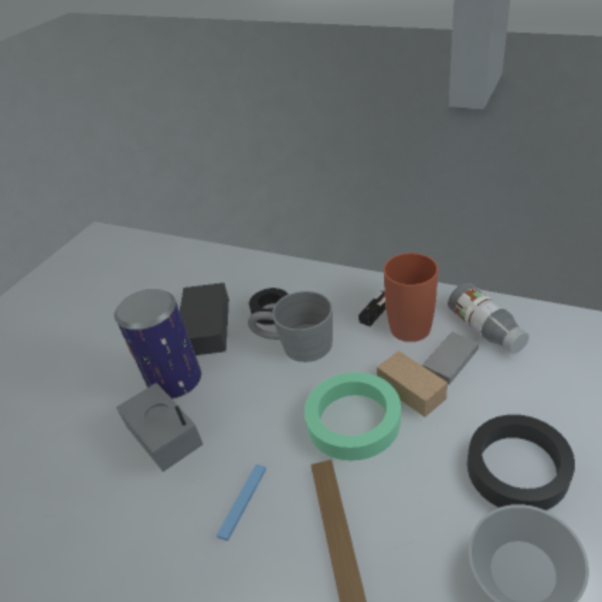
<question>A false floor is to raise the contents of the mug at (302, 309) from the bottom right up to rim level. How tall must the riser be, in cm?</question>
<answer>5.1 centimetres</answer>
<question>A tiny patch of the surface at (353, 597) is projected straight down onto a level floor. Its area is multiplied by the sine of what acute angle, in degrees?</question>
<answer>90 deg</answer>
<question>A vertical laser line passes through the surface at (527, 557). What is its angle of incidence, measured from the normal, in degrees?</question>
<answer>0 deg</answer>
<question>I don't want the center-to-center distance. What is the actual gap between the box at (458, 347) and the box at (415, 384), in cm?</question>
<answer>1.2 centimetres</answer>
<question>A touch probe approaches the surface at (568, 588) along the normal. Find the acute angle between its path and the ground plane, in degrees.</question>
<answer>35 deg</answer>
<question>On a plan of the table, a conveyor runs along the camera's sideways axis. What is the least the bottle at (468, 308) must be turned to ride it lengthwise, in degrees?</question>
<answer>62 deg</answer>
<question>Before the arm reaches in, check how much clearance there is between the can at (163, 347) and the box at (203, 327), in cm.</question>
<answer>0.7 centimetres</answer>
